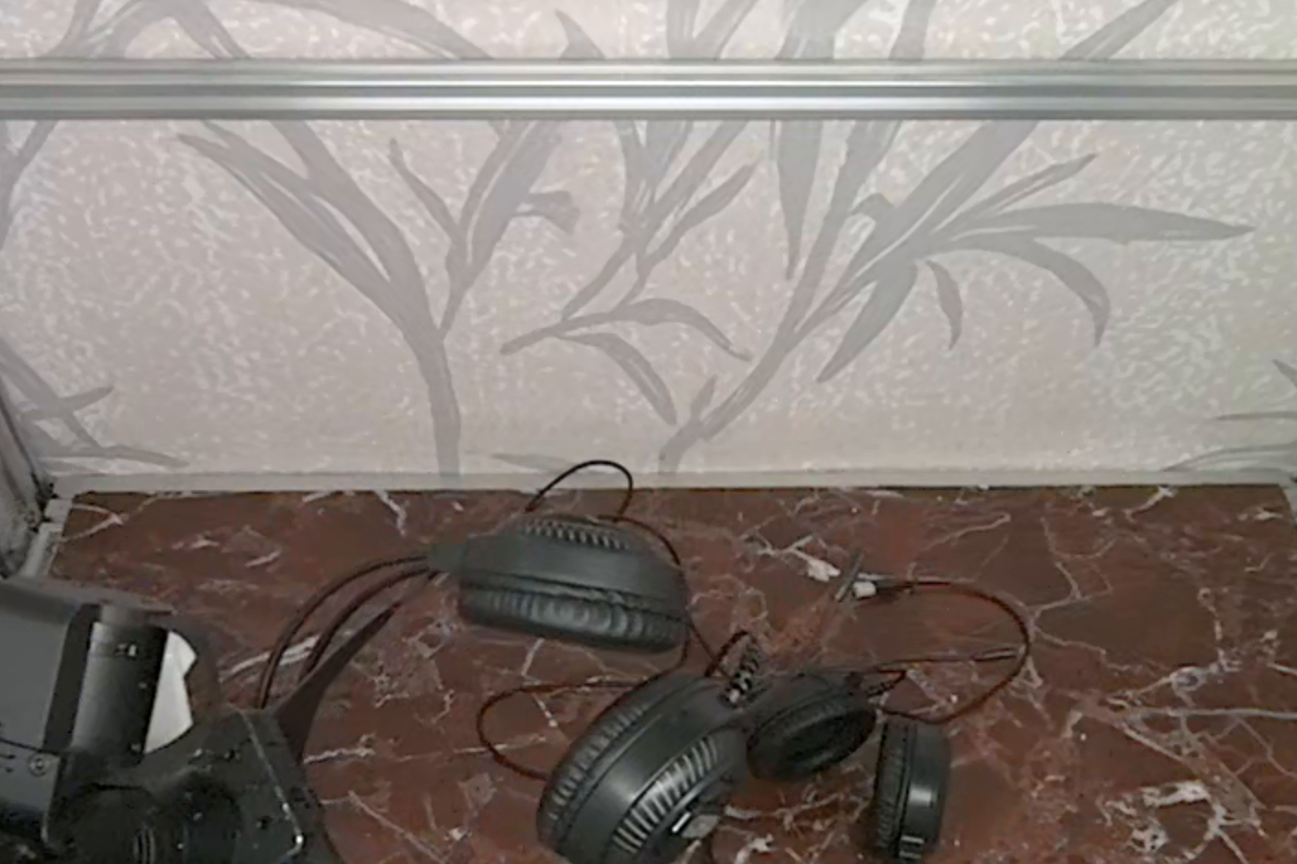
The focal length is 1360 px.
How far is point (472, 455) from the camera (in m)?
1.258
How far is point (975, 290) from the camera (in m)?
1.129
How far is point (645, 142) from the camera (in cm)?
102.4
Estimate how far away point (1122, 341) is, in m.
1.170
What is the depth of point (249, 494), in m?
1.233
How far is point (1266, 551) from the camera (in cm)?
119.6
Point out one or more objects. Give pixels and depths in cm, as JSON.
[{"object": "small headphones black cable", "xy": [864, 588], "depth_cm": 115.1}]
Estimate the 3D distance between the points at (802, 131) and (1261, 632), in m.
0.565
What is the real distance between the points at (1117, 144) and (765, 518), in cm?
41.2
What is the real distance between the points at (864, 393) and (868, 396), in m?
0.005
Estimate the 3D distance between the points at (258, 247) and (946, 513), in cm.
63.4
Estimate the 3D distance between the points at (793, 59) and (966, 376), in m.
0.347
